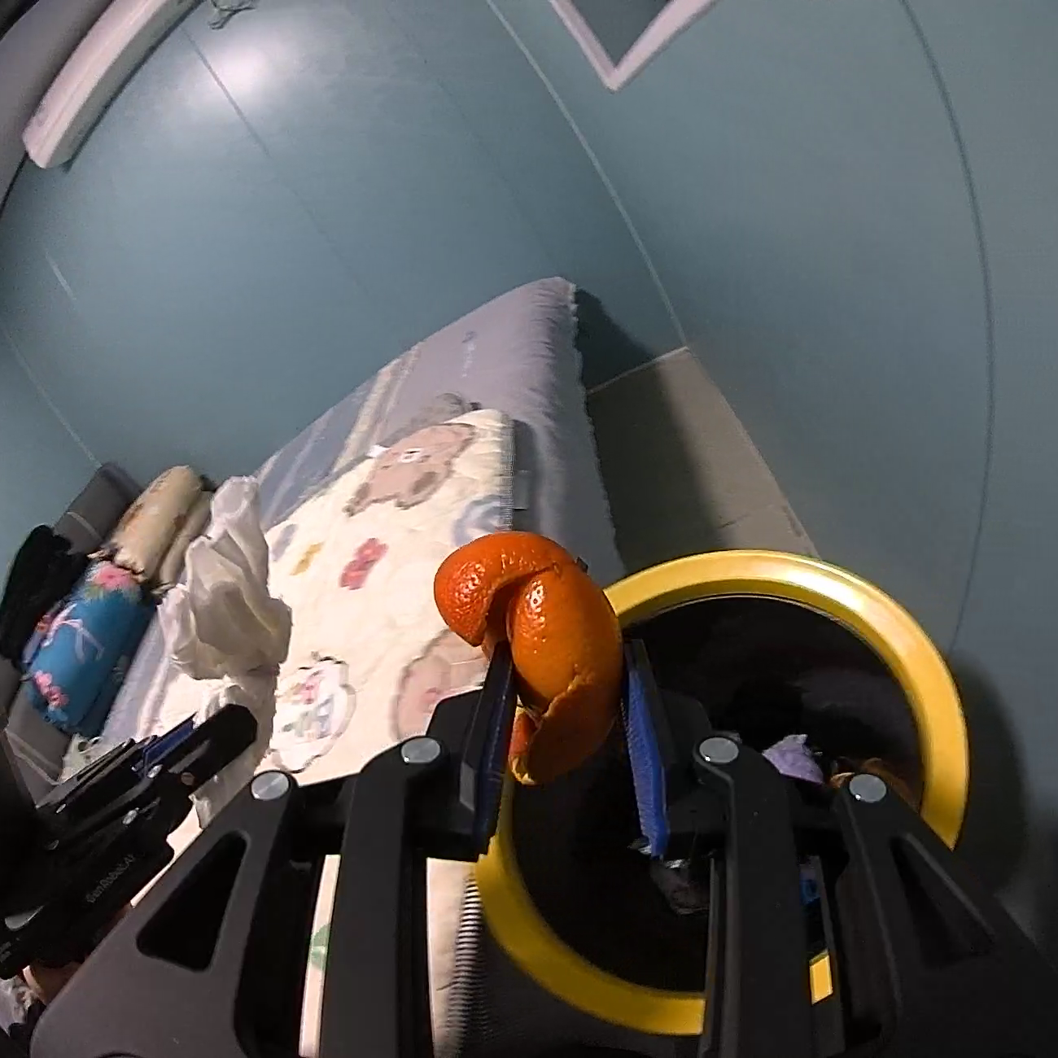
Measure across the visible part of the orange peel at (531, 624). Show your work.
Actual size ≈ 6.0 cm
Endpoints: (492, 534), (590, 756)
Apparent size = √((590 - 492)² + (756 - 534)²) = 243 px
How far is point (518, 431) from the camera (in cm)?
72.7
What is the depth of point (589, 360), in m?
1.705
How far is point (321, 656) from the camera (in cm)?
51.9
